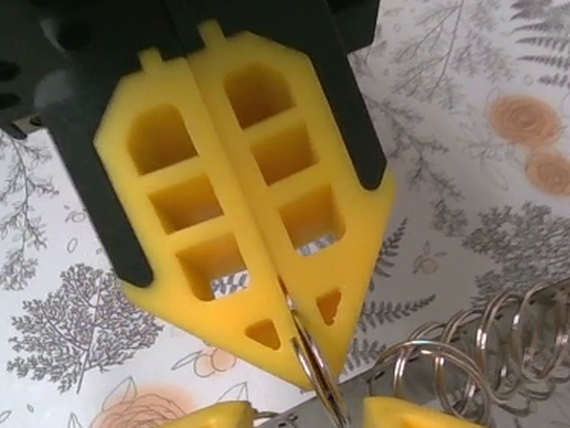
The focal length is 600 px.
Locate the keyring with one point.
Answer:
(322, 386)

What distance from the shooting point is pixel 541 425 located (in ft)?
0.731

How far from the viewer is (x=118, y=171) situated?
0.333 feet

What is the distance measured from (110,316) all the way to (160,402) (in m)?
0.047

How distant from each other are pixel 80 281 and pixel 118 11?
189 millimetres

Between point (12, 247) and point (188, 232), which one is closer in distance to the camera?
point (188, 232)

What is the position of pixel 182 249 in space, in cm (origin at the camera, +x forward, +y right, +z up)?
(10.3, -1.8, -0.6)

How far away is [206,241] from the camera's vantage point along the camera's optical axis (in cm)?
10.3

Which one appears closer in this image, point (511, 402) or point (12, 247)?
point (511, 402)

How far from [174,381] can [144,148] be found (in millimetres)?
155

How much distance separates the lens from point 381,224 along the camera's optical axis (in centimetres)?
10.7

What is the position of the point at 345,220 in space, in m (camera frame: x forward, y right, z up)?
(0.106, 0.011, -0.001)

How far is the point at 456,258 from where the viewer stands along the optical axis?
0.271 meters

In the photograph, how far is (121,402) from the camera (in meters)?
0.234

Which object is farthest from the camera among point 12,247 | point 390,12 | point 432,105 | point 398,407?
point 390,12

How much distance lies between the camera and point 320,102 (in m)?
0.104

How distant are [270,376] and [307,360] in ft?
0.457

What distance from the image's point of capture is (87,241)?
0.284 metres
